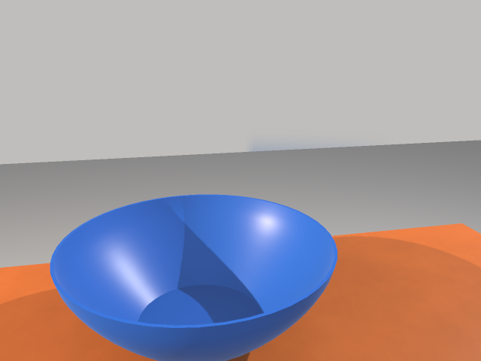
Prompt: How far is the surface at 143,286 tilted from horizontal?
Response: 44 degrees

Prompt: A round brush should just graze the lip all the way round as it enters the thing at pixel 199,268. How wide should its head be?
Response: 0.176 meters

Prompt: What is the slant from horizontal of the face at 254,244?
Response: 52 degrees

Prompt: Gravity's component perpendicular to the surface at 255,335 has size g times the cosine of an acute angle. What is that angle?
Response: 64 degrees

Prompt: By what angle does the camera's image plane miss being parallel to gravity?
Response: 18 degrees

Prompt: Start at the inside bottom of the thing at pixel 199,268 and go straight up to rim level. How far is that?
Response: 0.061 meters

